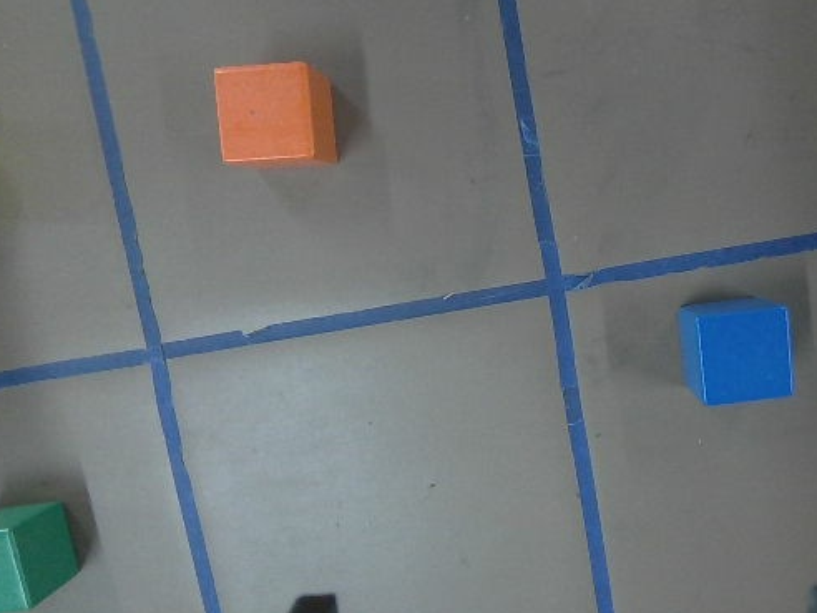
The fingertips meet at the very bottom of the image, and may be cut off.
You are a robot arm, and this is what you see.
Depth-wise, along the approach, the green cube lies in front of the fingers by 27.3 cm.
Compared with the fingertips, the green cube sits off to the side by 29.2 cm to the left.
